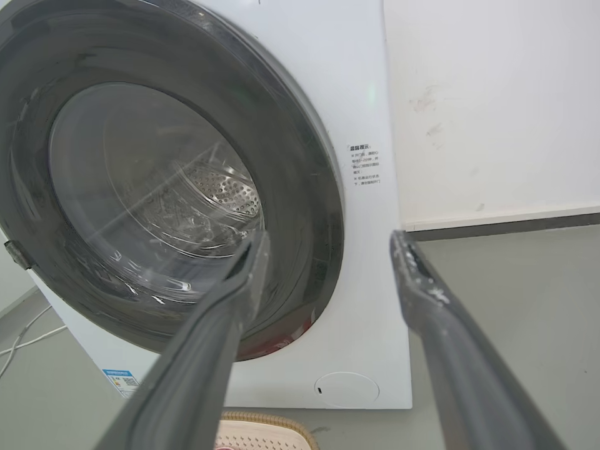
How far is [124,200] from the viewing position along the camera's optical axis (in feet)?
1.573

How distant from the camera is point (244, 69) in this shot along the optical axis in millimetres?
265

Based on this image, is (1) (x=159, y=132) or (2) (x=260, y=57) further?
(1) (x=159, y=132)

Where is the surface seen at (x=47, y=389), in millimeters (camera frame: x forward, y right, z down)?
(886, -706, 461)

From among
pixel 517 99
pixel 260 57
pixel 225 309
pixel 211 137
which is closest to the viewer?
pixel 225 309

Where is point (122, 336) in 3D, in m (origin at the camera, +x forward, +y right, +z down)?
(0.513, -0.285, 0.179)

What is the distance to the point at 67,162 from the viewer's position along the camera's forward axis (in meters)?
0.430

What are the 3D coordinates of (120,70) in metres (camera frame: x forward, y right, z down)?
(0.316, -0.180, -0.155)

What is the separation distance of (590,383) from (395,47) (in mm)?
885

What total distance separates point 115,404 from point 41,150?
632mm

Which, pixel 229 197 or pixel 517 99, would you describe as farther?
pixel 517 99

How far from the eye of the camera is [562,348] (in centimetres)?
60.6

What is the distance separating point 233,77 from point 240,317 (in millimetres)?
249

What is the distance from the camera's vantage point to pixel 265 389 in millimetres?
606

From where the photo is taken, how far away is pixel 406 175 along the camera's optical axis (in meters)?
0.982

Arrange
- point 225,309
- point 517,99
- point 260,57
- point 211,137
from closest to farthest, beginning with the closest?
point 225,309 < point 260,57 < point 211,137 < point 517,99

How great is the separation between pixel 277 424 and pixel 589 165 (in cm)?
104.0

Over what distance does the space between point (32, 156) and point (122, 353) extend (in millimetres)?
405

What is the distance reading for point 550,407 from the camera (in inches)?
20.14

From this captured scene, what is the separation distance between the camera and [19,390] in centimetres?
91.3

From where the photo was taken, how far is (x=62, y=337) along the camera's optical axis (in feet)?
3.568

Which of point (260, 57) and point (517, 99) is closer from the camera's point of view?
point (260, 57)

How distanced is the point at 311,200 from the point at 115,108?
0.262 m
